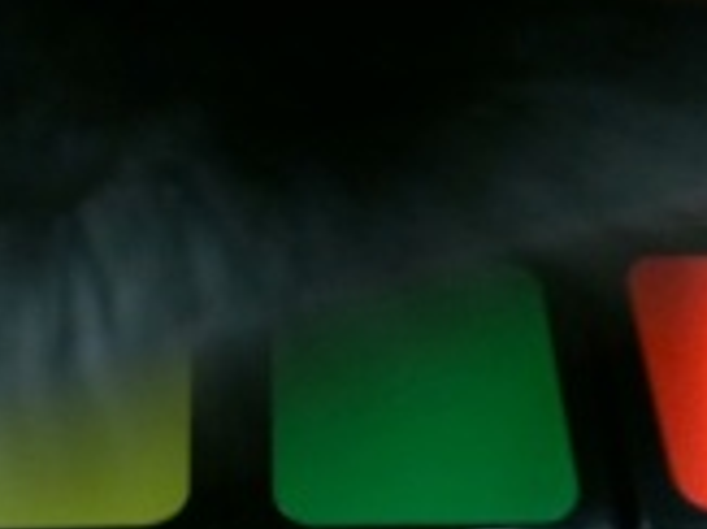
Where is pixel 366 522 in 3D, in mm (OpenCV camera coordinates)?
(1, 18, 63)

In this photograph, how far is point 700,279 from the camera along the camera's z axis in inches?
2.96

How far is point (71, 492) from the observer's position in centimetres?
6.4

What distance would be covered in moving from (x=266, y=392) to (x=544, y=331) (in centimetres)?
2.1

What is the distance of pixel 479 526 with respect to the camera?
0.064 metres

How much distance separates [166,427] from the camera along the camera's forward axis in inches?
2.63

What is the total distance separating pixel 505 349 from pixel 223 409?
21 millimetres

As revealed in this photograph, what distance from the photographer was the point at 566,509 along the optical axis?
6.5 cm

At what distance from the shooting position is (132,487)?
0.209ft

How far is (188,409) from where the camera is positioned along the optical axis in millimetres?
68

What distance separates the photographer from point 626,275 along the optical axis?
0.075 m

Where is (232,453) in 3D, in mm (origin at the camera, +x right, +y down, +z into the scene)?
(-9, 13, 65)
